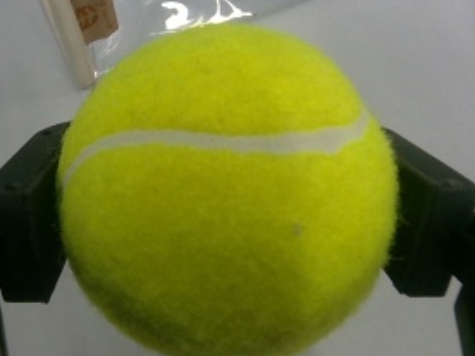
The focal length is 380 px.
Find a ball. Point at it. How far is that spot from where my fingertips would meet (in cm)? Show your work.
Where the fingertips would meet: at (213, 174), depth ≈ 11.2 cm
Ball: at (224, 186), depth ≈ 5.9 cm
Ahead = object depth − fingertip depth = 5.9 − 11.2 = -5.3 cm
Right of the fingertips ≈ -0.2 cm
Down from the fingertips ≈ -0.1 cm
Distance = √(ahead² + right² + down²) = √((-5.3)² + (-0.2)² + (-0.1)²) = 5.3 cm
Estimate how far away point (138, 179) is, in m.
0.061
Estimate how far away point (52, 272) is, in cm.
8.0
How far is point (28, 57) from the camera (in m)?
0.200
